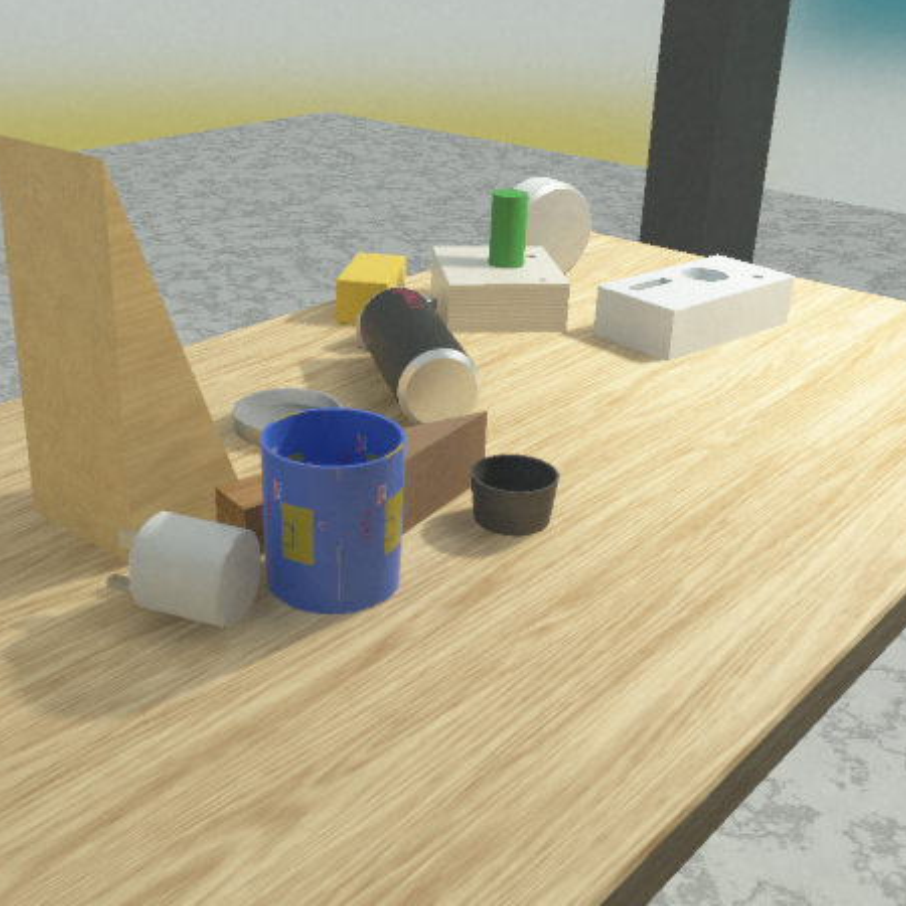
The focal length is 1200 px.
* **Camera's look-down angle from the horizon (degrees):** 25°
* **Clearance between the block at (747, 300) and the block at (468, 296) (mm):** 20mm
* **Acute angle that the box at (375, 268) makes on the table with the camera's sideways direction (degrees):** 82°
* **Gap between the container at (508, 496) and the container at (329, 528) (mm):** 57mm
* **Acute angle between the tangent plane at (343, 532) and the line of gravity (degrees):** 1°
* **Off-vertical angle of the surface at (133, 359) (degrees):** 0°
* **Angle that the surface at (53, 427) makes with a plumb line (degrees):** 0°
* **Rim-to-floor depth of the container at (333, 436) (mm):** 69mm
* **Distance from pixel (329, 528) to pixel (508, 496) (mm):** 118mm
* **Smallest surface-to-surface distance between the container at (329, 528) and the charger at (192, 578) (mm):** 5mm
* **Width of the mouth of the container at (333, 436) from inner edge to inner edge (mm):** 63mm
